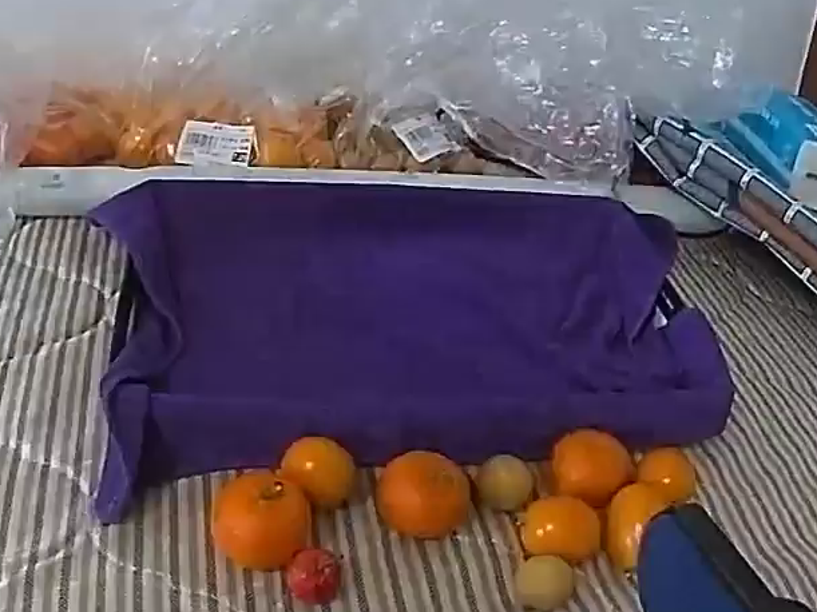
Where would you grab the round orange at x=262, y=513, its right or left side, to pull it out toward the nearest side edge of the image?
a: left
b: right
-> a
As a diptych made by cutting this image in two, which panel omits the round orange at x=262, y=513, left or right?
a: right
b: left
-> a
